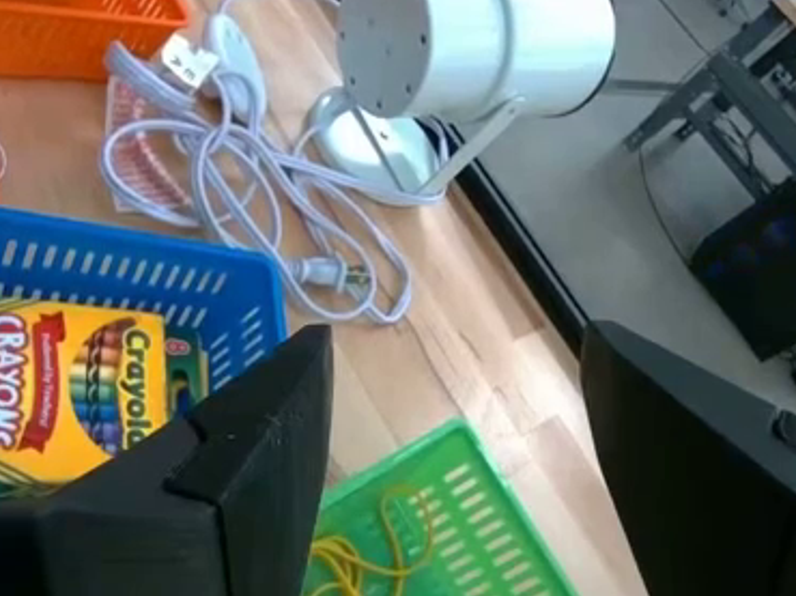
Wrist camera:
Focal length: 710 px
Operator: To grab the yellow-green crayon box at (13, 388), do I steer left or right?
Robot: left
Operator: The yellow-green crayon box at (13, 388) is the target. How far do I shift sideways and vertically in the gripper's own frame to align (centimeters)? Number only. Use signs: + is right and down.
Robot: -14.8, 7.6
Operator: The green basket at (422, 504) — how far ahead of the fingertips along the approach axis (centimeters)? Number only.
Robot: 17.5
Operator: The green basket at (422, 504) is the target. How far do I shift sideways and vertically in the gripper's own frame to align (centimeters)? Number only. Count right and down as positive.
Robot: -0.5, 17.9
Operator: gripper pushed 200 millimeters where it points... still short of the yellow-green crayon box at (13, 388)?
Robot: nope
